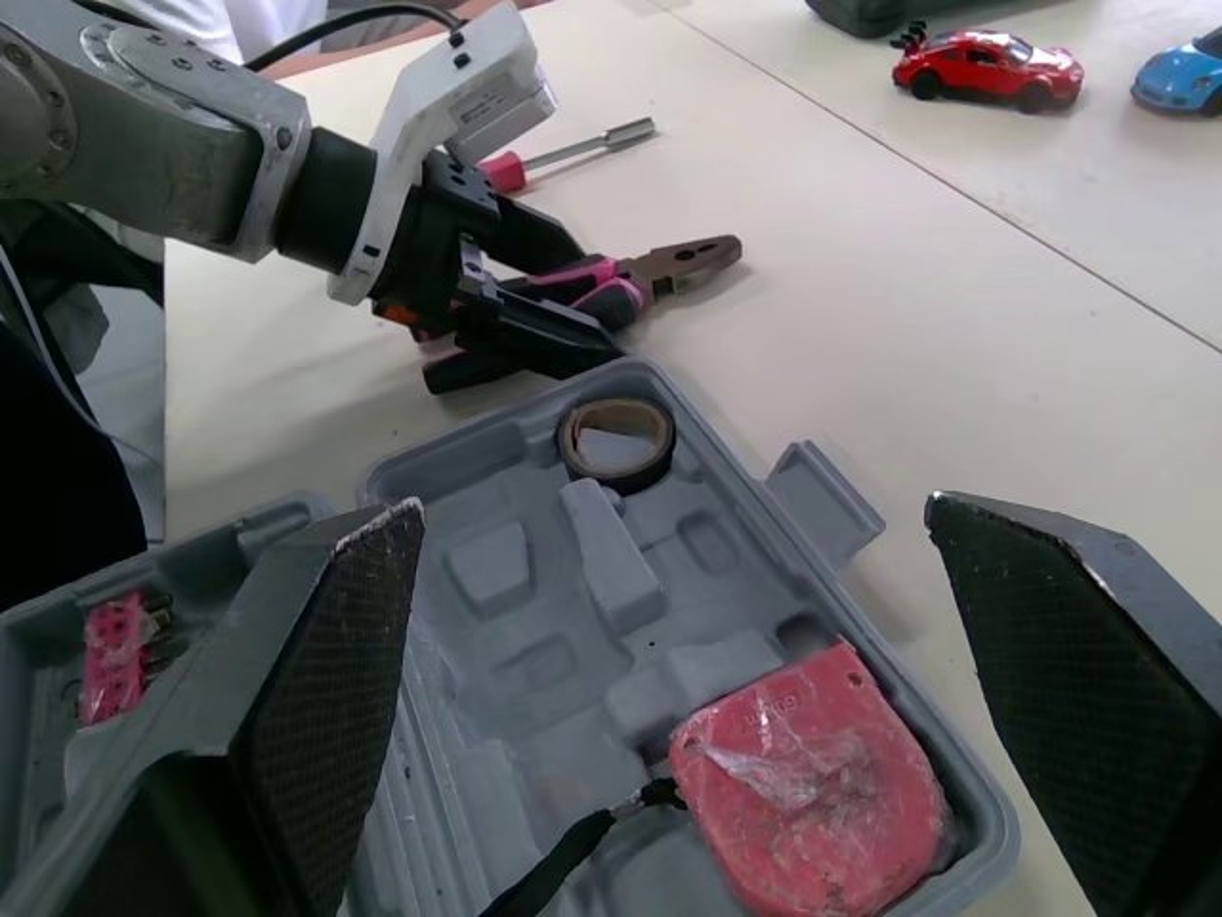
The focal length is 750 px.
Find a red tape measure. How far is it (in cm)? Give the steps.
Pixel: (810, 763)
Opposite edges: (717, 854), (914, 737)
Size in pixels = sqrt((914 - 717)**2 + (854 - 737)**2) = 229 px
Real size ~ 5.5 cm
Distance = focal length * real size / size in pixels = 750 * 5.5 / 229 = 18.0 cm
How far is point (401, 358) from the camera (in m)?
0.34
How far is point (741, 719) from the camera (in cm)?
19.0
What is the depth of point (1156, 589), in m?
0.07
